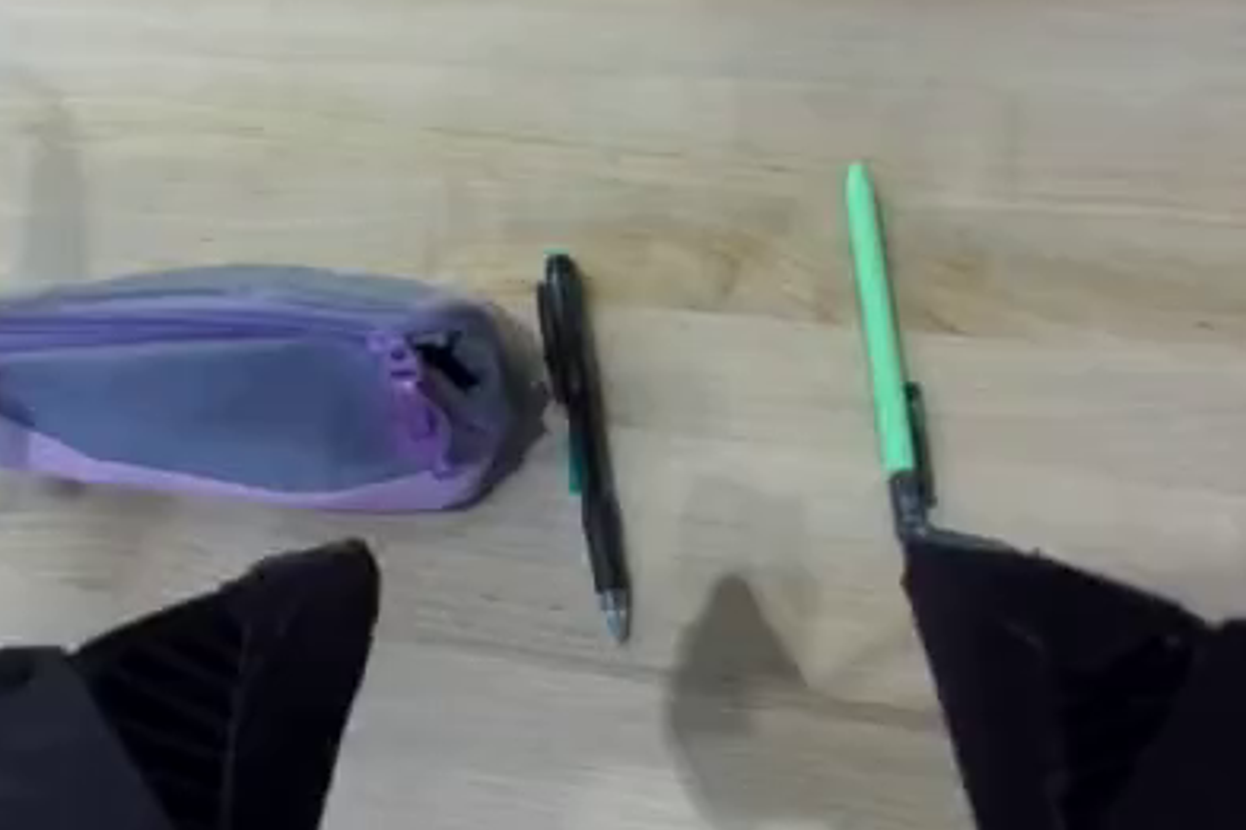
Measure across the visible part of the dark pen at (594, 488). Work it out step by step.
Actual size ≈ 14.4 cm
Edges: (552, 255), (622, 640)
Size in the image = √((622 - 552)² + (640 - 255)²) = 391 px
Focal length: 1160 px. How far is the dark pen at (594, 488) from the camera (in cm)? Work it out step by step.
Depth = focal length · actual size / size in the image = 1160 · 14.4 / 391 = 42.7 cm
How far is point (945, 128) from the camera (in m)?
0.42
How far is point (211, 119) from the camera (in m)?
0.49
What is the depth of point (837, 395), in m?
0.41
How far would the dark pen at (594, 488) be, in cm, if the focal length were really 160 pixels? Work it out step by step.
Depth = focal length · actual size / size in the image = 160 · 14.4 / 391 = 5.9 cm
